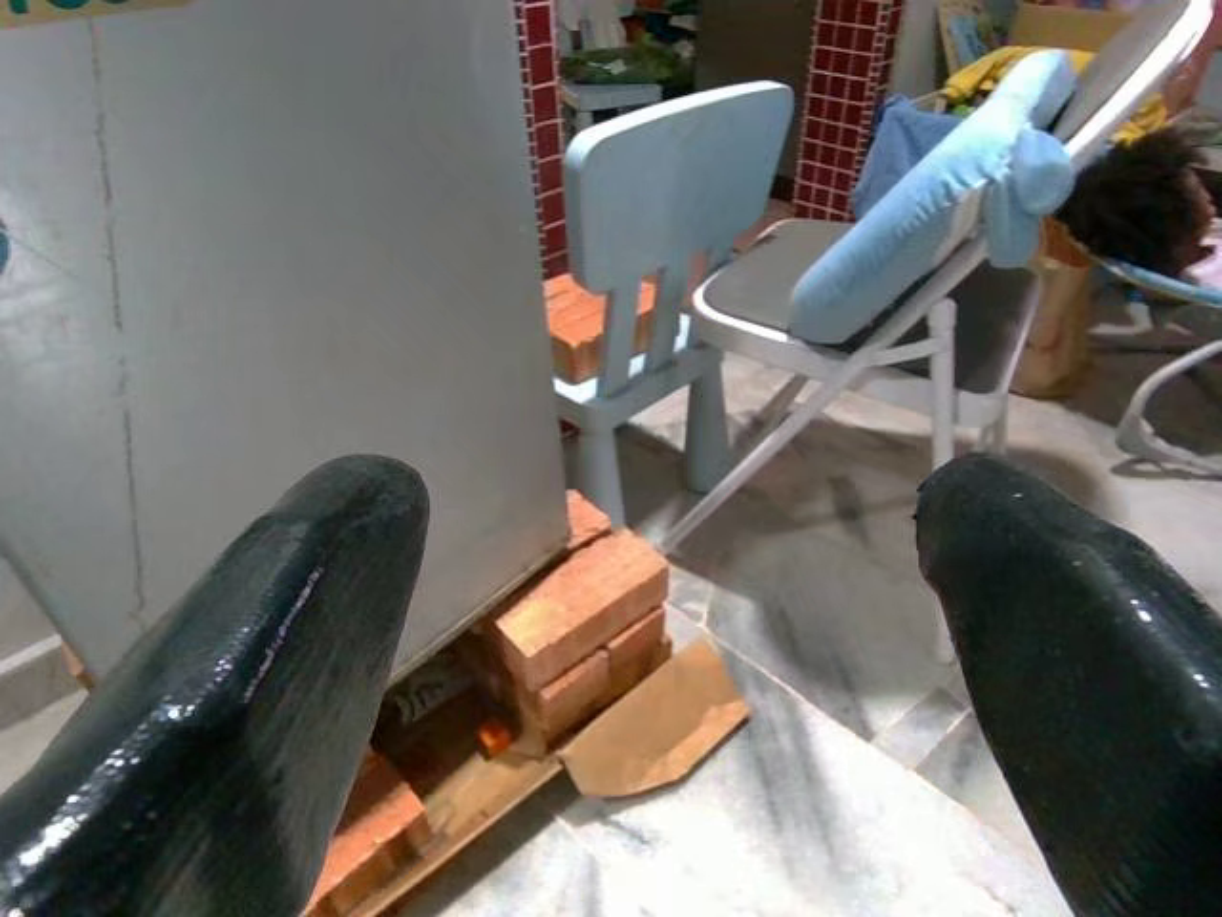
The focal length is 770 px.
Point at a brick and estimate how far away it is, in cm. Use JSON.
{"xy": [613, 581], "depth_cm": 87.3}
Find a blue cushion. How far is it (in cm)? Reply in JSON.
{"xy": [995, 153], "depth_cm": 65.4}
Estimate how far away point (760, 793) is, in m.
0.865
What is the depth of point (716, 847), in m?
0.821
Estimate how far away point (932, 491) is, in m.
0.101
